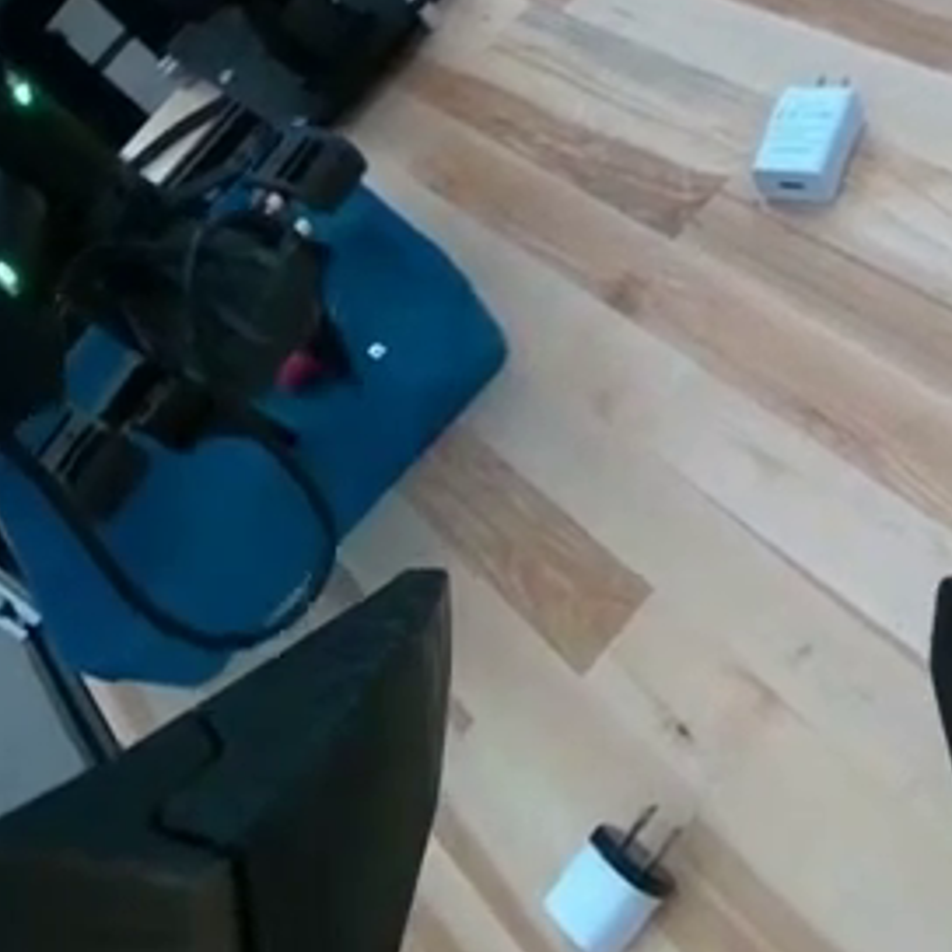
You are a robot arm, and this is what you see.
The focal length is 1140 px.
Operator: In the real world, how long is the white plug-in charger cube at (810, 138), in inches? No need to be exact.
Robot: Best guess, 2 in.
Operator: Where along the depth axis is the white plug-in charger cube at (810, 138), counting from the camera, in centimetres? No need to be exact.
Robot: Estimated at 51 cm.
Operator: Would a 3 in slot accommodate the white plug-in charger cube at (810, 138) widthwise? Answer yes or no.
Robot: Yes.
